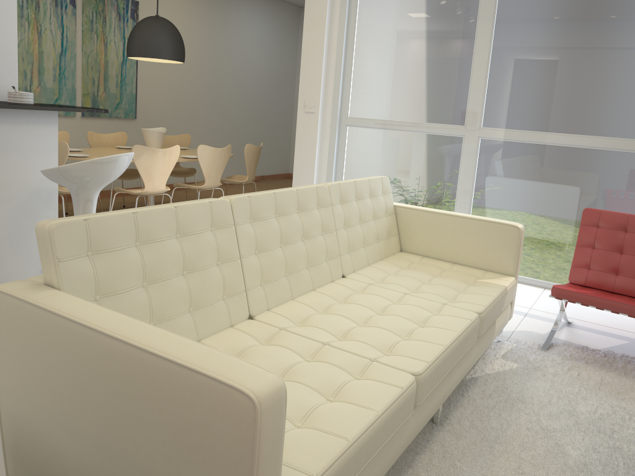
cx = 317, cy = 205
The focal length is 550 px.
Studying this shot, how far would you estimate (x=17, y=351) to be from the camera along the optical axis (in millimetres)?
1503

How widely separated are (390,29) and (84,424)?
444 cm

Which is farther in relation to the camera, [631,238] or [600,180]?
[600,180]

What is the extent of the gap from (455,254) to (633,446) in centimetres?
136

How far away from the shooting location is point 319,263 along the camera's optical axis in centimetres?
271

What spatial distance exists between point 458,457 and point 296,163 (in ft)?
12.4

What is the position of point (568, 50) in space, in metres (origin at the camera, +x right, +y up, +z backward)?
(1.97, 1.21, -4.30)

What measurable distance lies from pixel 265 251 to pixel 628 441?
69.2 inches

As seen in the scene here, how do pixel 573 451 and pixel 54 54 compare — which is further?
pixel 54 54

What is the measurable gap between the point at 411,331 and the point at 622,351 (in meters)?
1.88

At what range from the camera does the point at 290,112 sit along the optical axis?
10.4 meters

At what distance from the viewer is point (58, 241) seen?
1.57 m

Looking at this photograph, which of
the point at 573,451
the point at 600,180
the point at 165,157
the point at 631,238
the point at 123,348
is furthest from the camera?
the point at 165,157

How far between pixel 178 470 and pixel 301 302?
1.28 meters

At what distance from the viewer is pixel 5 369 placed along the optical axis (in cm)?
155

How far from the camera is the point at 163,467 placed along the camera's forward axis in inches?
48.6

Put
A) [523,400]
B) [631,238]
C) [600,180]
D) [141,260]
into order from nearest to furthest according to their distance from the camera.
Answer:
[141,260] < [523,400] < [631,238] < [600,180]

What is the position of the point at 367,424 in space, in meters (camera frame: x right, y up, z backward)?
(0.14, -0.61, -1.54)

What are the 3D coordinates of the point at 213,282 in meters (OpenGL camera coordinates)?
(-0.39, -0.29, -2.07)

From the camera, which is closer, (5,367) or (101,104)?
(5,367)

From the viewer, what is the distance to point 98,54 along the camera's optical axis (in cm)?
669

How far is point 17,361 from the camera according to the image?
1508 millimetres

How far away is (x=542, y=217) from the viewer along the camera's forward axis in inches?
178
